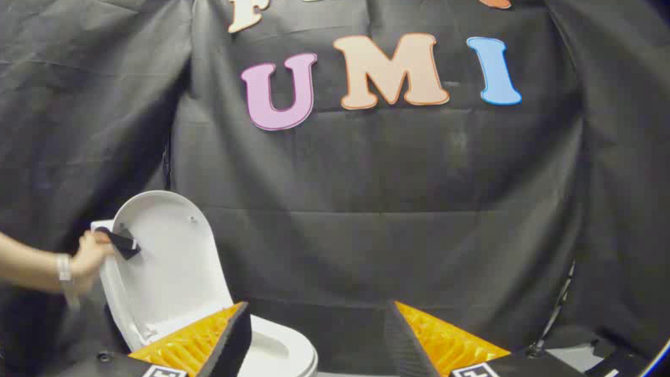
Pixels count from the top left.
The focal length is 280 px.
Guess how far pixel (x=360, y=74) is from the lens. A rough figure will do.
I'd estimate 81 cm.

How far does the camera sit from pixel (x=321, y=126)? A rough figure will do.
87 cm.

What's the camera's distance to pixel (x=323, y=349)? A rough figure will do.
The camera is 91 cm from pixel (x=323, y=349).

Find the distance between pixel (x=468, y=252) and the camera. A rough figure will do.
Approximately 79 cm.

